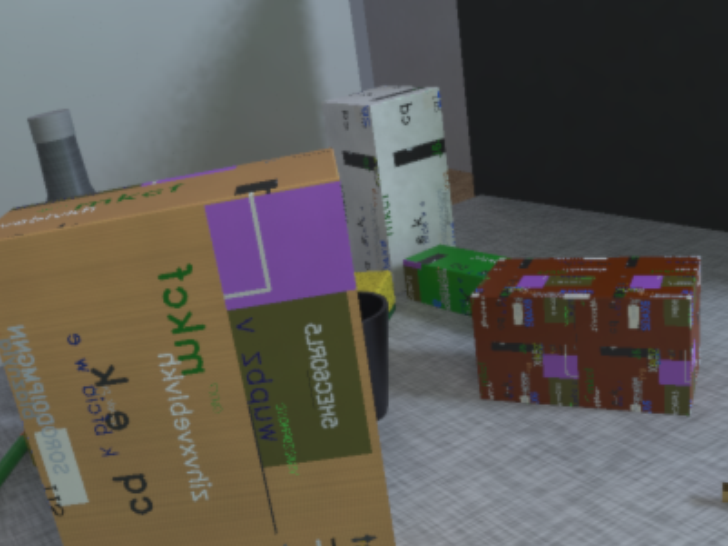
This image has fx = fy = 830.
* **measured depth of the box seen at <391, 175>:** 75.0 cm
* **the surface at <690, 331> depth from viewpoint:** 50.7 cm
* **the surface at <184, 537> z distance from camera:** 35.9 cm
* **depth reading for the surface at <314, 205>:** 31.6 cm
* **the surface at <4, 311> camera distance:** 31.9 cm
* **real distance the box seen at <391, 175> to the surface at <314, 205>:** 44.0 cm
